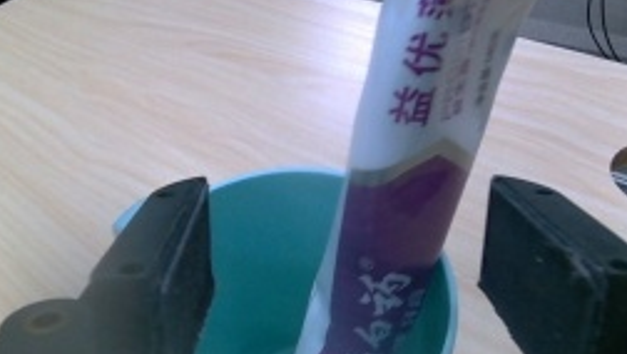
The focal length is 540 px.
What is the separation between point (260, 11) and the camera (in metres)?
0.44

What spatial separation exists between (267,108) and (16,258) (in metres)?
0.17

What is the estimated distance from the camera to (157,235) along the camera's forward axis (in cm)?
8.1

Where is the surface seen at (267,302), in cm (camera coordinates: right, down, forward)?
(-1.7, 4.6, 19.7)

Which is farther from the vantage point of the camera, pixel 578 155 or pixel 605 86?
pixel 605 86

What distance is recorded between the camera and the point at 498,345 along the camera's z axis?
22.3 centimetres

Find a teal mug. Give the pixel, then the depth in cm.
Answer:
(245, 312), 19.6 cm

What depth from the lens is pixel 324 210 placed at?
16.9 centimetres

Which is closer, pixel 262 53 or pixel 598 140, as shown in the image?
pixel 598 140

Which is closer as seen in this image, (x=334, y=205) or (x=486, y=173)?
(x=334, y=205)

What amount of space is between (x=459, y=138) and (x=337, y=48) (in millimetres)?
302

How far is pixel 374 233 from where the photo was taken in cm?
11.7

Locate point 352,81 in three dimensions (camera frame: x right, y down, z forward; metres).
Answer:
(0.025, -0.064, 0.363)

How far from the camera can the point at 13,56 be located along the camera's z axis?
0.44 meters

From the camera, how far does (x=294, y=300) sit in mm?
199

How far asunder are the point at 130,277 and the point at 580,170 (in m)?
0.27

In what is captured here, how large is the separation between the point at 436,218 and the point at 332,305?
5.2 centimetres

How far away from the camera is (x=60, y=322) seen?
0.211ft
